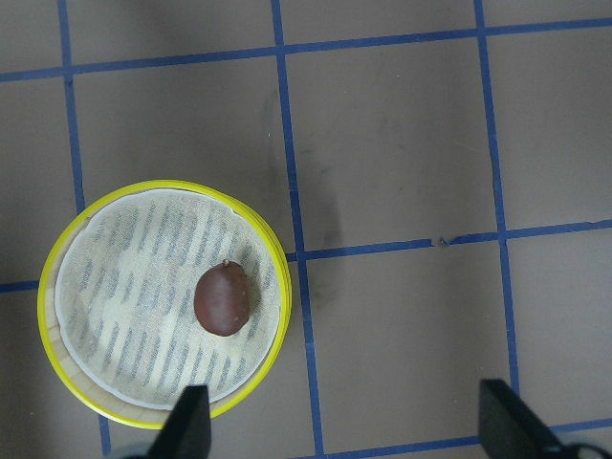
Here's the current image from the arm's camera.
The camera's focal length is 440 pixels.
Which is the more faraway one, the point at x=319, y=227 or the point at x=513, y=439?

The point at x=319, y=227

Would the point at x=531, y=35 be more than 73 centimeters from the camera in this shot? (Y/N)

N

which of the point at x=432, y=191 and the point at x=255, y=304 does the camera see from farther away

The point at x=432, y=191

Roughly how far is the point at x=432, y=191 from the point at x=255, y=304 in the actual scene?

24.5 centimeters

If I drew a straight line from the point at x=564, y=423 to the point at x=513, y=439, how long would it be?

50.9 centimeters

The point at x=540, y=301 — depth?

52.5 centimeters

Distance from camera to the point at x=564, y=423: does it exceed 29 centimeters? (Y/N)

Y

